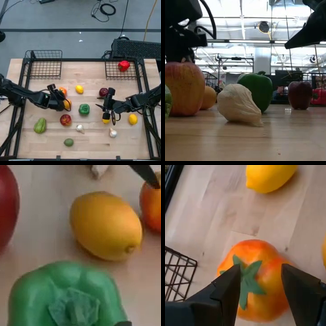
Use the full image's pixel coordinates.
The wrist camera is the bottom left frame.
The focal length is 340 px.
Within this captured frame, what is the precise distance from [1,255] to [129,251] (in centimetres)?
11.5

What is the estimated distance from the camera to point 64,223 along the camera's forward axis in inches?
14.54

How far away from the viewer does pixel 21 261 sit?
32.5 cm

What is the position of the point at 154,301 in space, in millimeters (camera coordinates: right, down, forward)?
(68, 52, 304)

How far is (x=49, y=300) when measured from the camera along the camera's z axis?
20.5 centimetres

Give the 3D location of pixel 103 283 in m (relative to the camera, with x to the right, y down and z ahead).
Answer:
(0.015, 0.024, 0.215)

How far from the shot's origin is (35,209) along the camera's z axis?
380 millimetres

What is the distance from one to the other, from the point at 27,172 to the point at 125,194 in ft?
0.383

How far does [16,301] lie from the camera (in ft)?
0.675

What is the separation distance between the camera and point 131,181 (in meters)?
0.446

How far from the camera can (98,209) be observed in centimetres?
31.2

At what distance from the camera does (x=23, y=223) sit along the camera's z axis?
362 mm

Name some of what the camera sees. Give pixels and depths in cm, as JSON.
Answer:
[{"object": "green pepper", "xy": [61, 318], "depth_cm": 19.8}]

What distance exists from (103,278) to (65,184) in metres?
0.225
